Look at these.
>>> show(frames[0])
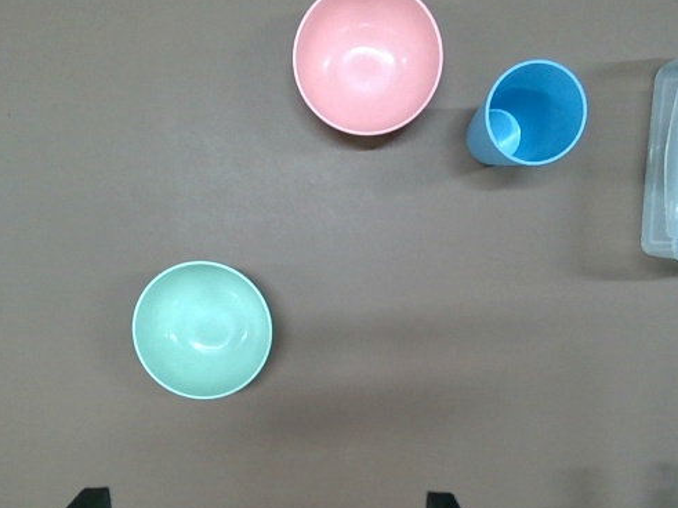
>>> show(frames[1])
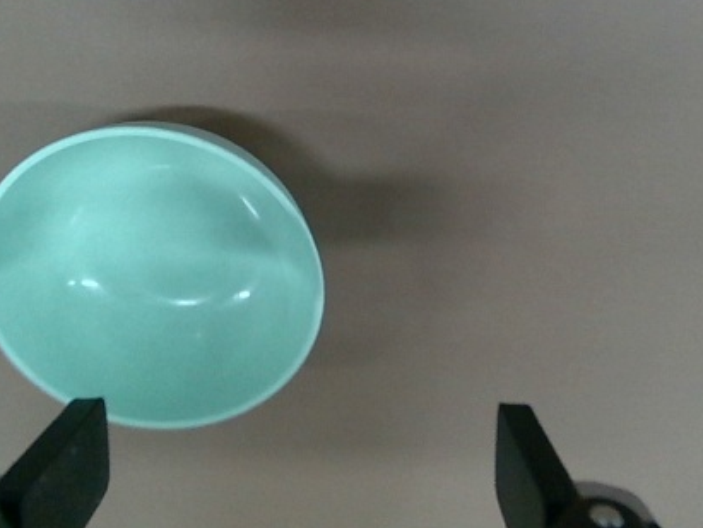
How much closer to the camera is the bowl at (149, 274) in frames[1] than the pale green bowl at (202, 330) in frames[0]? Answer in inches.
10.2in.
